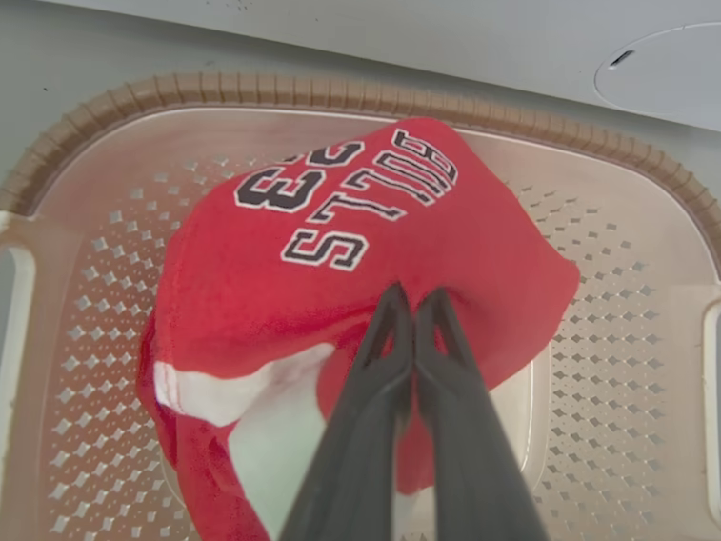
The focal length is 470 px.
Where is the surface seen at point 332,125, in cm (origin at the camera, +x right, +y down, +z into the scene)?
(-1.2, -6.3, 20.9)

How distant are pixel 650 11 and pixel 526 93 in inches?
4.54

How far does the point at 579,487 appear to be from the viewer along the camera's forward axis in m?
0.28

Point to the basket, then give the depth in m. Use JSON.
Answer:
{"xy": [103, 252], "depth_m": 0.219}

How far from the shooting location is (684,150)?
36.9 centimetres

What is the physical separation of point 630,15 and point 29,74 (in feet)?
1.29

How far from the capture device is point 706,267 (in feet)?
0.69

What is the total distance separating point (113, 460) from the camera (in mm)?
238

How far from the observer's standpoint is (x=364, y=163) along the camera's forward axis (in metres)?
0.17

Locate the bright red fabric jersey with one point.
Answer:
[350, 252]

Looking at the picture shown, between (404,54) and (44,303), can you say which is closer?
(44,303)

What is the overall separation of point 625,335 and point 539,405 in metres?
0.09

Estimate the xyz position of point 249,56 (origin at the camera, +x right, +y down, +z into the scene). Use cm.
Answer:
(-8.0, -15.5, 35.3)

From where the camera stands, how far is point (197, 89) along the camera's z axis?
7.72 inches

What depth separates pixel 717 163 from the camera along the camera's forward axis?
371mm

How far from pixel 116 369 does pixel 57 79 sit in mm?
233

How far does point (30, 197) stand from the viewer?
182 millimetres

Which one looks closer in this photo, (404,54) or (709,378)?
(709,378)

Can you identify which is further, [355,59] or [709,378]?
[355,59]
